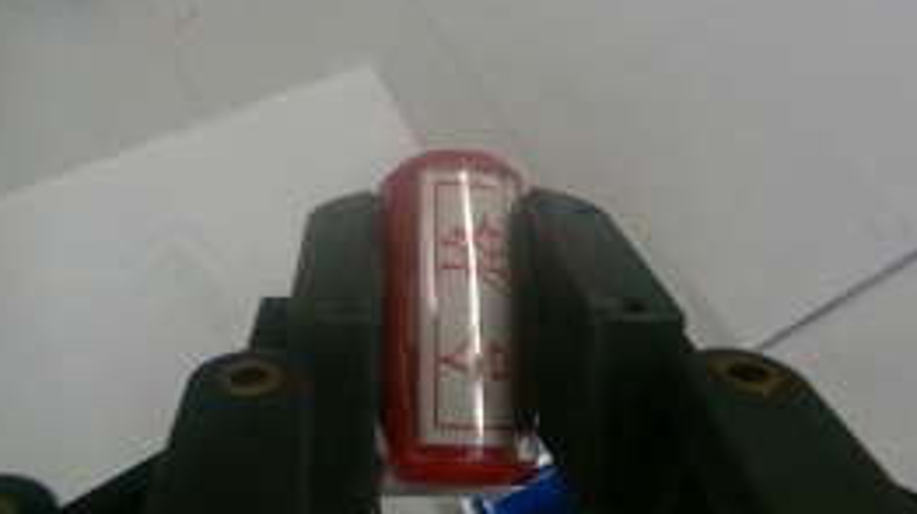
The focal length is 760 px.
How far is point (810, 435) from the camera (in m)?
0.06
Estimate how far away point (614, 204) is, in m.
0.25
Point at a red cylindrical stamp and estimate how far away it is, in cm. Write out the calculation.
Pixel: (449, 194)
Endpoints: (443, 151), (460, 483)
Size in pixels = √((460 - 443)² + (483 - 151)²) = 332 px
True size ≈ 4.5 cm
Distance = focal length · true size / size in pixels = 760 · 4.5 / 332 = 10.3 cm
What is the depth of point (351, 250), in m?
0.09
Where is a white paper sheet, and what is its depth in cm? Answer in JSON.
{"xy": [110, 270], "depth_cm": 22.4}
